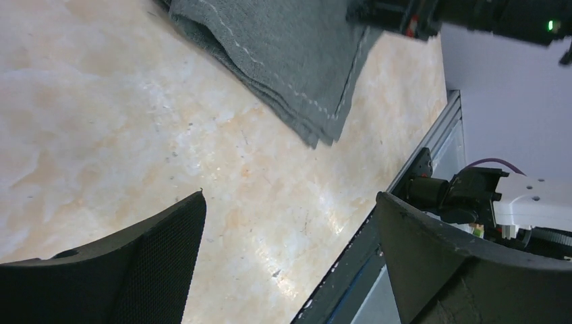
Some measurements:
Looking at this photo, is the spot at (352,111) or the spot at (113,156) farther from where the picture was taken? The spot at (352,111)
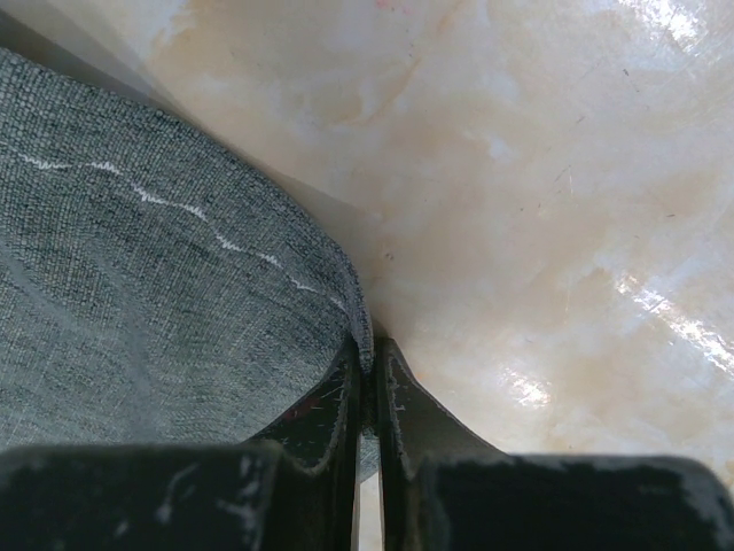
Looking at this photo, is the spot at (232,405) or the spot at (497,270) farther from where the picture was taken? The spot at (232,405)
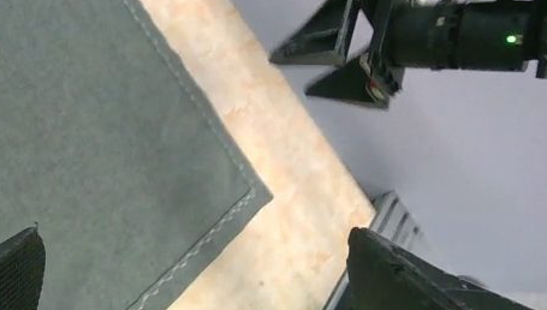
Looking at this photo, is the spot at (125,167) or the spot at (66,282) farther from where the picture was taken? The spot at (125,167)
